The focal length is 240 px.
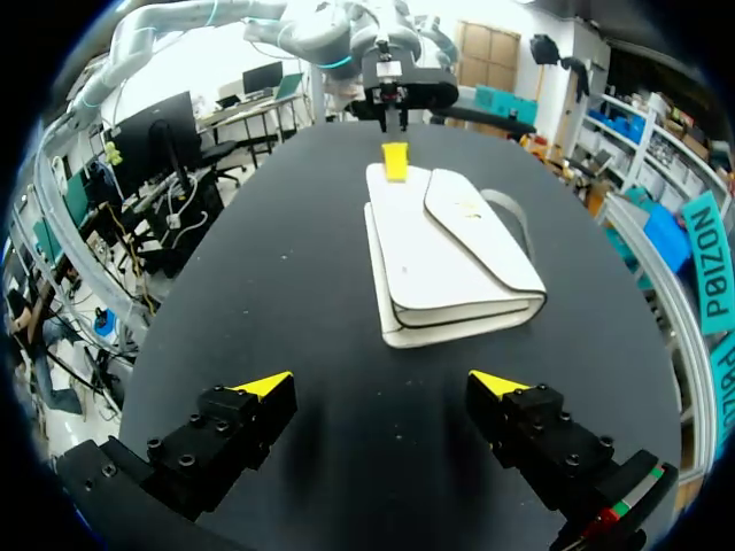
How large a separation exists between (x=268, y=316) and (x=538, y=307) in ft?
0.745

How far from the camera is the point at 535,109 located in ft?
2.995

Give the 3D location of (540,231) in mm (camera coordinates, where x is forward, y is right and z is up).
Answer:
(293, 232, 79)

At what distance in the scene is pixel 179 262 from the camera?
0.797 metres

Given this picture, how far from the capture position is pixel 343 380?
0.165m

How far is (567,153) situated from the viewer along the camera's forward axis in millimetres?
2207

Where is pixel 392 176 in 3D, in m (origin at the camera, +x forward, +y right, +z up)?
(0.233, 0.012, 0.112)

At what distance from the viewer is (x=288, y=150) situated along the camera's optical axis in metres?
0.464

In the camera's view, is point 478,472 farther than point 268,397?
Yes

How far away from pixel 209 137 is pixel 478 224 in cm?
343.0

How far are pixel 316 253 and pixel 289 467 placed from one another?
20.1 centimetres

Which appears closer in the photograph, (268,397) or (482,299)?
(268,397)

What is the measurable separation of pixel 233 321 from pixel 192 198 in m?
1.121

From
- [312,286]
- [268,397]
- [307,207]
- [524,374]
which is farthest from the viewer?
[307,207]

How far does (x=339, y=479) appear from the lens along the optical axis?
11.9cm

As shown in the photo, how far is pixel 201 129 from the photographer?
1.421m

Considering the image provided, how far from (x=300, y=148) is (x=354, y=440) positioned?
0.555 metres

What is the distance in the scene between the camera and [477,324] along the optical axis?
17.2 centimetres

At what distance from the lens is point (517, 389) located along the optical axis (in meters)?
0.081

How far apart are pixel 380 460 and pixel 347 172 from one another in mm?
393

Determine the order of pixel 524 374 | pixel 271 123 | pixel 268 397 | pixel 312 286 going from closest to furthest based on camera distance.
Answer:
1. pixel 268 397
2. pixel 524 374
3. pixel 312 286
4. pixel 271 123

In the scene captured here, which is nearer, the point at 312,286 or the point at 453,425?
the point at 453,425

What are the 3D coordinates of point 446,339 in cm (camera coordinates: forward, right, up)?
(18.1, 5.1, -4.2)
